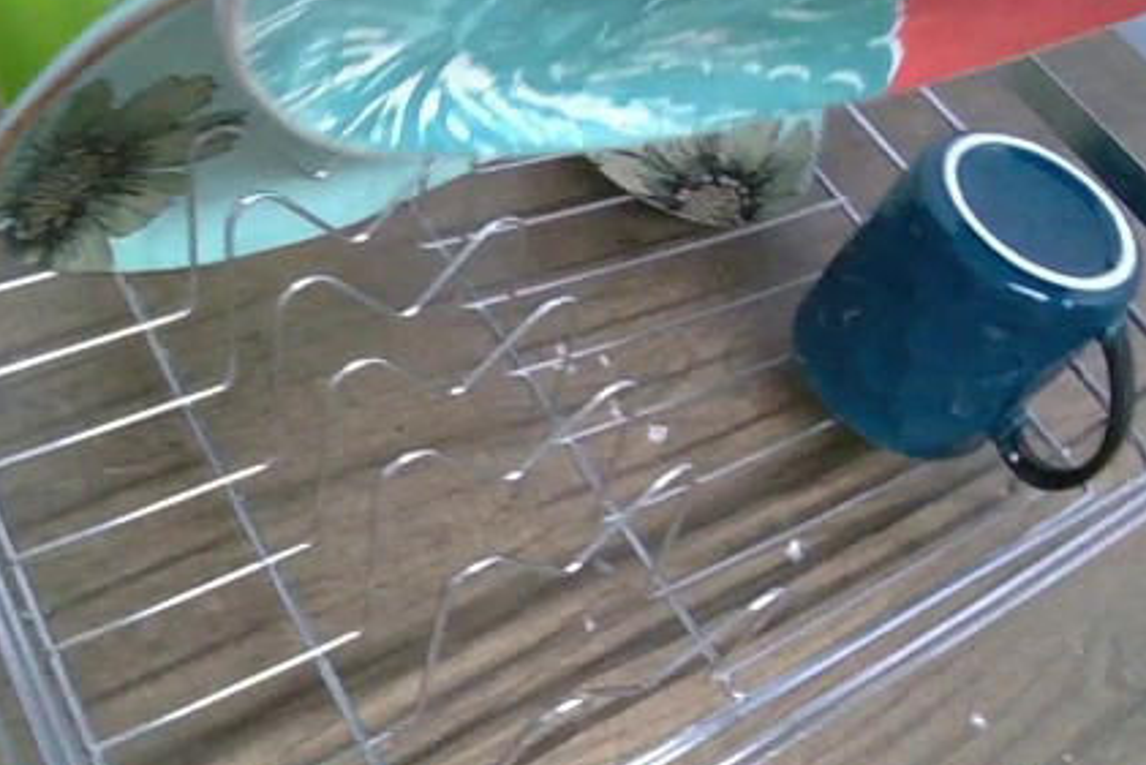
**If I add a logo on one half, which half keeps it off the part of the dish rack @ x=398, y=559, left or right?**
right

**Sharing only one half of the picture, left or right, which half would mostly leave out the dish rack @ x=398, y=559?**
right

